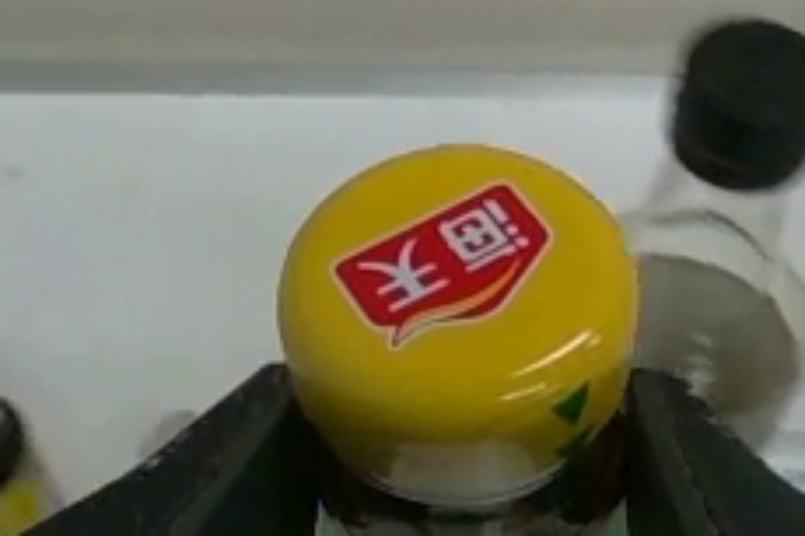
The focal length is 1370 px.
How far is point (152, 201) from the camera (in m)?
0.57
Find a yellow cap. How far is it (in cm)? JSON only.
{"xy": [456, 299], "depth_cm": 12.4}
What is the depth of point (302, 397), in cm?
12.7
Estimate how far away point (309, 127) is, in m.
0.60
